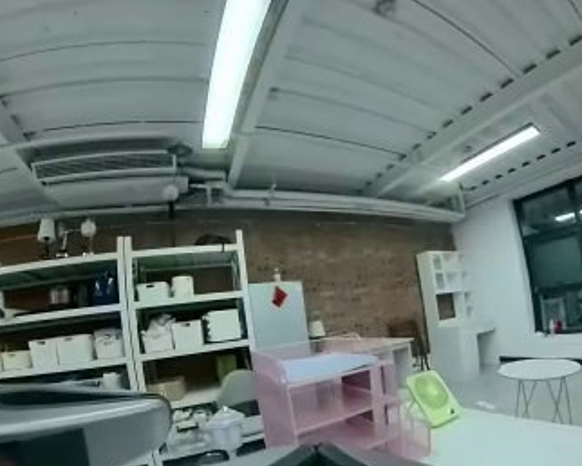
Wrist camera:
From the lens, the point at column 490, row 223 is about 389.9 centimetres away.
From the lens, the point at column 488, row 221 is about 393.3 centimetres away.
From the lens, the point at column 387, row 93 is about 229.1 centimetres away.
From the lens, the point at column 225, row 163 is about 306.8 centimetres away.
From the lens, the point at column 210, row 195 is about 293.6 centimetres away.
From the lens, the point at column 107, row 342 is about 192.4 centimetres away.
